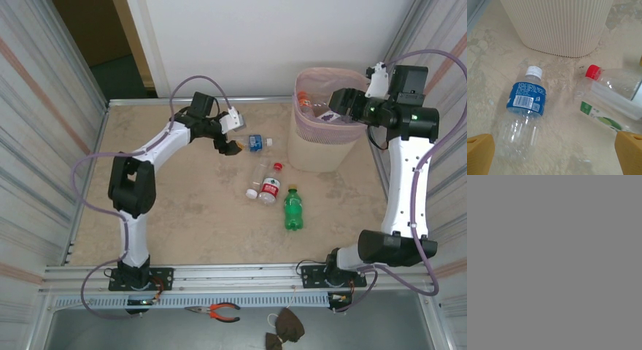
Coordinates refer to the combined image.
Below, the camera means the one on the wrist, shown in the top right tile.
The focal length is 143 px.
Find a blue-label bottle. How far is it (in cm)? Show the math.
Position in the image: (524, 109)
Opposite edges: (512, 159), (535, 66)
Size in pixels = √((535 − 512)² + (159 − 66)²) = 96 px
True size ≈ 16.0 cm
Distance = focal length × true size ÷ size in pixels = 143 × 16.0 ÷ 96 = 23.8 cm
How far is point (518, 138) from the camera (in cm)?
21.2
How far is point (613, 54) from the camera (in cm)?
31.6
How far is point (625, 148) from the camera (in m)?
0.080
